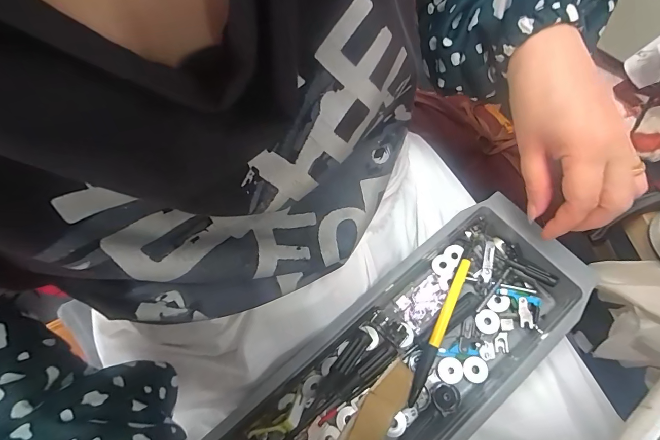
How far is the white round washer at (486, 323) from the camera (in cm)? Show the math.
Opposite edges: (474, 321), (500, 321)
Real size ≈ 2.3 cm
Apparent size = 500 − 474 = 26 px
Focal length ≈ 350 px
Depth = focal length × real size ÷ apparent size = 350 × 2.3 ÷ 26 = 31.0 cm
